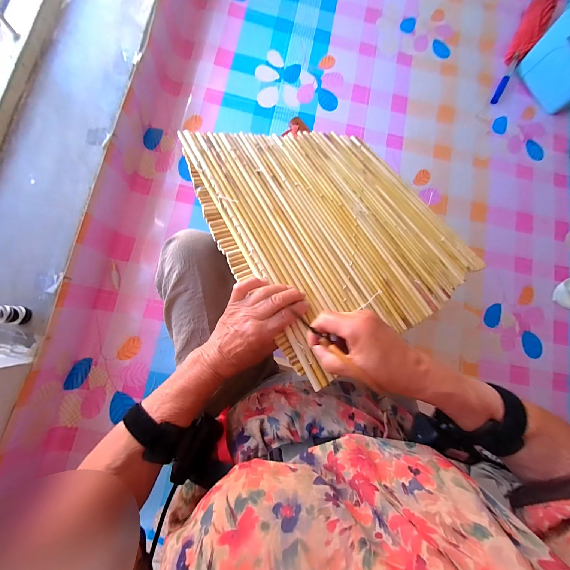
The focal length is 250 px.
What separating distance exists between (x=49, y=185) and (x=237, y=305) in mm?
622

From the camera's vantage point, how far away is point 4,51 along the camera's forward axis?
22.39 inches

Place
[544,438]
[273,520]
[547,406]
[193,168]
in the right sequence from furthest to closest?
[547,406] → [193,168] → [544,438] → [273,520]

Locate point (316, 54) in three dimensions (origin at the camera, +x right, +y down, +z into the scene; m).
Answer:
(0.109, -0.795, 0.870)

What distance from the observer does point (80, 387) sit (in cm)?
67.3

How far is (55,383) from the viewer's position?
2.054ft

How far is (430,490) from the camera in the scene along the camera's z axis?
0.198 meters

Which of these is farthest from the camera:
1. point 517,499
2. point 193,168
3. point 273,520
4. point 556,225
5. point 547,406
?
point 556,225

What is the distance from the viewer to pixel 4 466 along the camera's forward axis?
0.530 meters

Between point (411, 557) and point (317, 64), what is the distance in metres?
1.166

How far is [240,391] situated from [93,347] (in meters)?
0.567

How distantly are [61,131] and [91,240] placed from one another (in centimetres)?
26.1

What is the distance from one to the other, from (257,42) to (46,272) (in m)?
0.943

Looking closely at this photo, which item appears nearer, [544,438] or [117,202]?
[544,438]

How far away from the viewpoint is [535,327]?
0.783 meters

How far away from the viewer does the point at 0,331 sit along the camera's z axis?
54.2cm

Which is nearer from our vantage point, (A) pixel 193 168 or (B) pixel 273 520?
(B) pixel 273 520

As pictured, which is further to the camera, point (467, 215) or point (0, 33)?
point (467, 215)

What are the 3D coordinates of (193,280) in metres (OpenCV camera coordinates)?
(-0.124, -0.006, 0.343)

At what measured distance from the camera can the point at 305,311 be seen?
12.75 inches

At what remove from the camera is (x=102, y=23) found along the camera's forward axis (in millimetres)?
648

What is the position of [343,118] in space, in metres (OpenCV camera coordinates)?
(0.199, -0.569, 0.860)

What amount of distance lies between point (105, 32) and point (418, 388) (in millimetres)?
1032
